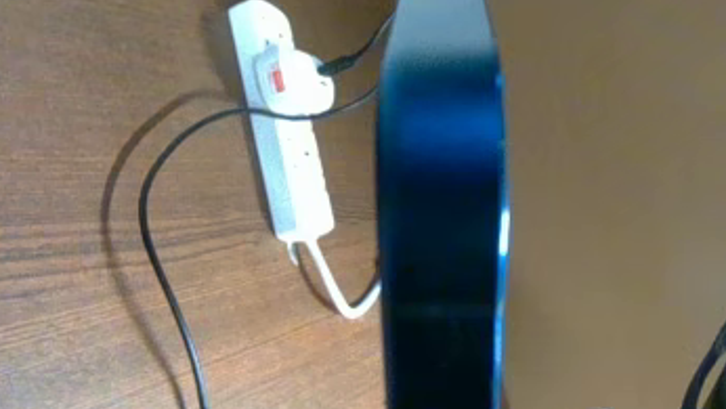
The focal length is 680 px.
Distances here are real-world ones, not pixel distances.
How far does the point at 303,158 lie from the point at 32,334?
274 millimetres

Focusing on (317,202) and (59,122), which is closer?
(59,122)

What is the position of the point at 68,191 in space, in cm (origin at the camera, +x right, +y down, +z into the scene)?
(-16.4, -0.7, 40.6)

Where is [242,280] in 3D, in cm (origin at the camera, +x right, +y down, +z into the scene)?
(-8.7, 5.6, 51.6)

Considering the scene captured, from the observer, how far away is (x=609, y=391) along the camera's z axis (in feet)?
2.804

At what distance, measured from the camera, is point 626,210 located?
2.752ft

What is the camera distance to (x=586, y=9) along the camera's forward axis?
33.70 inches

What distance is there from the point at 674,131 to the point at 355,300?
1.520 ft

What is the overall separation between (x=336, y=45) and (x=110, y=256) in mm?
419

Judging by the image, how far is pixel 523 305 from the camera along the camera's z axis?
35.69 inches

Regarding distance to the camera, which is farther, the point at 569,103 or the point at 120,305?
the point at 569,103

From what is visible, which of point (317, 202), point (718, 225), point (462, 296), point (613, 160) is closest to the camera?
point (462, 296)

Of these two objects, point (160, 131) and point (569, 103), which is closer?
point (160, 131)

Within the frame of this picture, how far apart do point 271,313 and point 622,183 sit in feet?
1.694

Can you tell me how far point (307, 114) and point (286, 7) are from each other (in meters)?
0.163

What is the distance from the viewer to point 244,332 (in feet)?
1.637

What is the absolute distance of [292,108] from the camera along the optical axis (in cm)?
56.4

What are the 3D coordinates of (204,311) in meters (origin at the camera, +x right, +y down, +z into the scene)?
(-0.104, 0.072, 0.472)

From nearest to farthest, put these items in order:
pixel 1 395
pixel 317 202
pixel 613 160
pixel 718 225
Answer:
pixel 1 395 → pixel 317 202 → pixel 718 225 → pixel 613 160

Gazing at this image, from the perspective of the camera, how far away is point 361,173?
0.730 metres

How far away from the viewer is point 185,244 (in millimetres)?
474

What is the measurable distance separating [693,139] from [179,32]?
60.8cm

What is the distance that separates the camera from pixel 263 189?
1.862 feet
